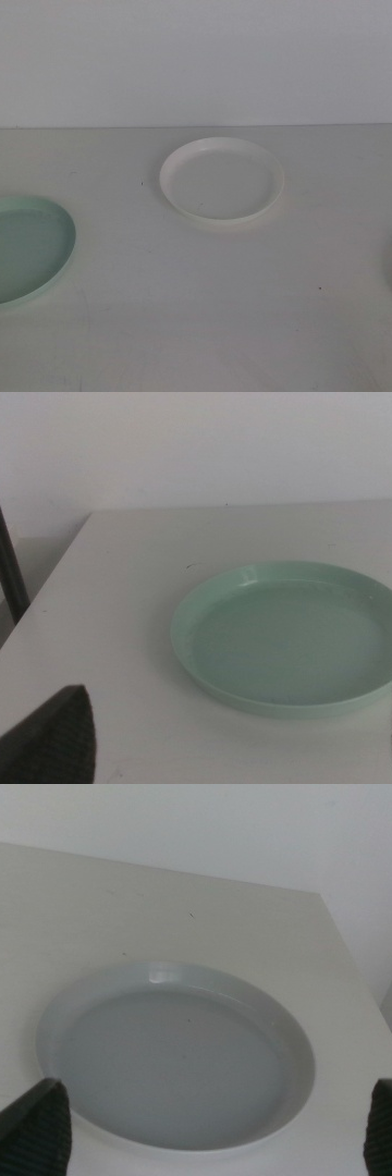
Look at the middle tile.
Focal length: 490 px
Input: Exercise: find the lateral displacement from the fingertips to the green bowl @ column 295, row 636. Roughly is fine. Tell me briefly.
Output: Something like 48 millimeters to the right.
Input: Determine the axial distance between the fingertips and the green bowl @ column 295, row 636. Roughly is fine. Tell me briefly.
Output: 259 millimeters or so.
